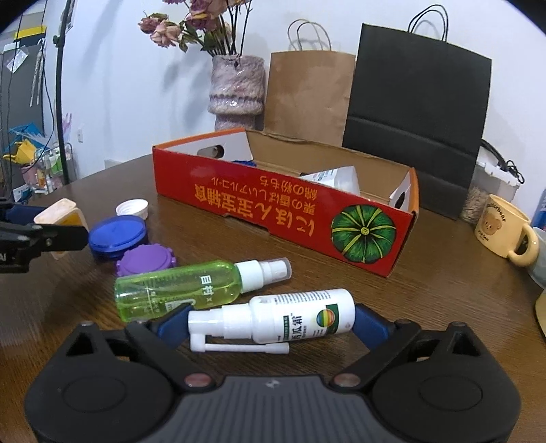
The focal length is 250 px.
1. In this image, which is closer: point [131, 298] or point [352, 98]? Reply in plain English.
Point [131, 298], it seems.
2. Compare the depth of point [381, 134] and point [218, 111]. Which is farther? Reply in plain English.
Point [218, 111], I'd say.
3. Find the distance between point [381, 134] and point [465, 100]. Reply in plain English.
Roughly 7.1 inches in a straight line.
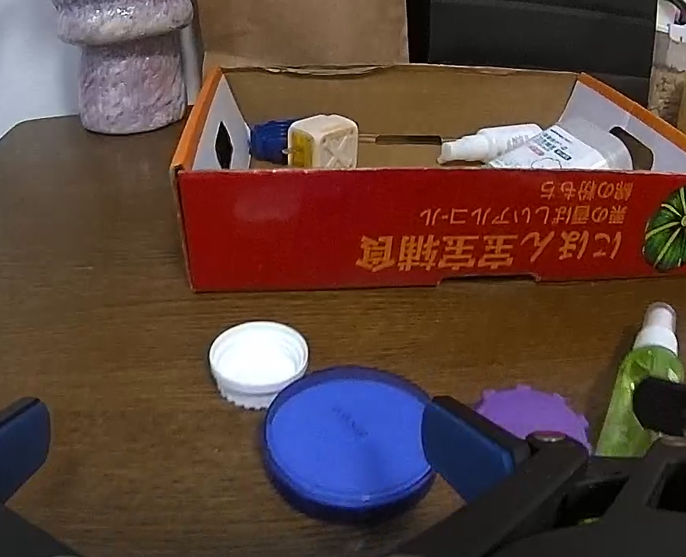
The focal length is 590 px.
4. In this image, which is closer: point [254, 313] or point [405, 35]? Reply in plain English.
Point [254, 313], it seems.
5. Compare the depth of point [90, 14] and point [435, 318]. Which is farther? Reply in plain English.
Point [90, 14], I'd say.
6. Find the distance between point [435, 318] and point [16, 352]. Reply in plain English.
Roughly 8.3 inches in a straight line.
